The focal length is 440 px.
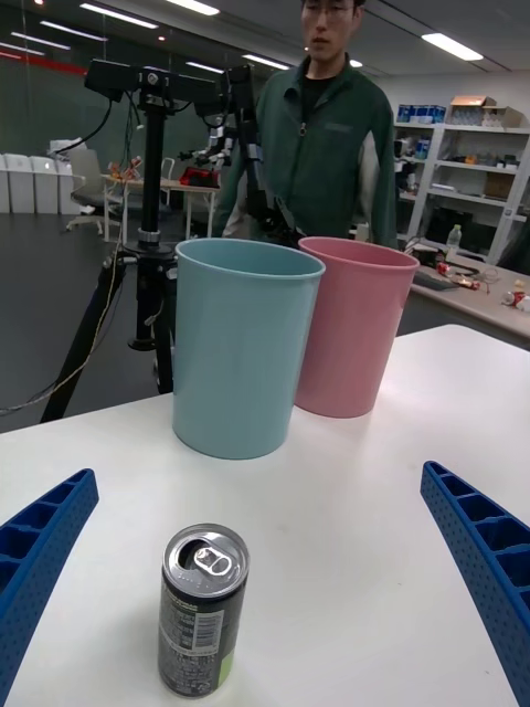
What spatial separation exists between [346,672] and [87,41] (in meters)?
7.736

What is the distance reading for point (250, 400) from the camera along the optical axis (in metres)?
0.468

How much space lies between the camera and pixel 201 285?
0.419 meters

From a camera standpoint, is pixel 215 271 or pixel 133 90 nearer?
pixel 215 271

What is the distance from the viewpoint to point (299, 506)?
451mm

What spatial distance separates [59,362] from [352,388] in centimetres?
214.4

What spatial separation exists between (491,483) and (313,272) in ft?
1.099

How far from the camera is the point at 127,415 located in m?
0.550

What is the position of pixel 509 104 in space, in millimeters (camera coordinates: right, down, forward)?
(3509, -3583, 6117)

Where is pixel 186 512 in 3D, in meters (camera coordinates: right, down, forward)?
(-0.076, 0.153, 0.423)

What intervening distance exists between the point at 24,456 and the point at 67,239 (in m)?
5.058

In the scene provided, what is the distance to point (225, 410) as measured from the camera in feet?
1.545

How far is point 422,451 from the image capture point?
1.876 ft

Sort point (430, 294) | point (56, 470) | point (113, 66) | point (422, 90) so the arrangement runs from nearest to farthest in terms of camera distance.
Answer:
point (56, 470) < point (113, 66) < point (430, 294) < point (422, 90)

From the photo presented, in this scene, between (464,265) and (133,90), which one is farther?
(464,265)

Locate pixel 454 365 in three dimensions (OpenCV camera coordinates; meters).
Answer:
(0.374, 0.018, 0.847)

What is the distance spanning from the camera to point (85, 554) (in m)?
0.365

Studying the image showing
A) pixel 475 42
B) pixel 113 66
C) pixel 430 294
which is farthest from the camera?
pixel 475 42

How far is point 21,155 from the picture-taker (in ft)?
18.848

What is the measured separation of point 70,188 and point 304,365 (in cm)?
634.6

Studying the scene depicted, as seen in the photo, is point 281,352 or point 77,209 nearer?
point 281,352

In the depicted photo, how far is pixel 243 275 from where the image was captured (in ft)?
1.318

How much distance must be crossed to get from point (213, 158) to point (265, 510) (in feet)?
19.515
